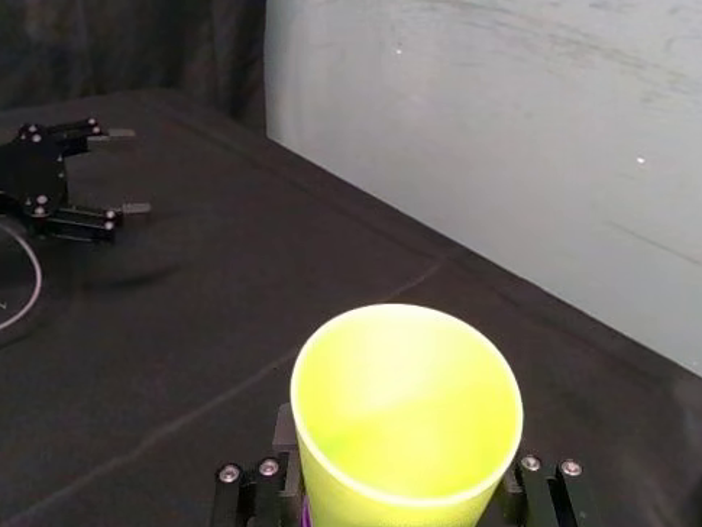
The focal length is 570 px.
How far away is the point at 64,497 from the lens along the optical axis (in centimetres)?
31.1

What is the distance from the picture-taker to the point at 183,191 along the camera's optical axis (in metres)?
0.599

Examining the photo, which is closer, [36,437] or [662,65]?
[36,437]

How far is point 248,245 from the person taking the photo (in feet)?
1.721

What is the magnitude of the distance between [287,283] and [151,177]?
23.9 cm

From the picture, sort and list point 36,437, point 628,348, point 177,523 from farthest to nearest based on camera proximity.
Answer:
point 628,348 > point 36,437 > point 177,523

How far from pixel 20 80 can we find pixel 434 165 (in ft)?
1.927

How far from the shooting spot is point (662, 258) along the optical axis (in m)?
0.670

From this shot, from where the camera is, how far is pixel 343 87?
3.271 feet

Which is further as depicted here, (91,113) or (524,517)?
(91,113)

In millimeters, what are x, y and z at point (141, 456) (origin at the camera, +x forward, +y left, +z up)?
(335, 122, -112)

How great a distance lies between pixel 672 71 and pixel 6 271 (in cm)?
66.9

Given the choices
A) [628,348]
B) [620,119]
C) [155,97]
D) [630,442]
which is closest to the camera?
[630,442]

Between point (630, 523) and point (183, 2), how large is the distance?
83.2 centimetres

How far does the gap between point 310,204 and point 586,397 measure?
32.6 cm

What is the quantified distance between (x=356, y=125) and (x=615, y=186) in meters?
0.472

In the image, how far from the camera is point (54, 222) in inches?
14.68

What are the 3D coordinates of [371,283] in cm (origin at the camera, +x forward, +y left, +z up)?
(49.1, -1.8, -1.6)

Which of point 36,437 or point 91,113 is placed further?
point 91,113

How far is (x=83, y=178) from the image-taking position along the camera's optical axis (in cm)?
60.6

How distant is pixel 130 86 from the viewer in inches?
32.72

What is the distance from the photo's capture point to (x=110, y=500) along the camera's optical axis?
0.312 metres

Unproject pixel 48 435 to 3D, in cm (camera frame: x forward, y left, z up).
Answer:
(34.3, 18.1, -10.2)
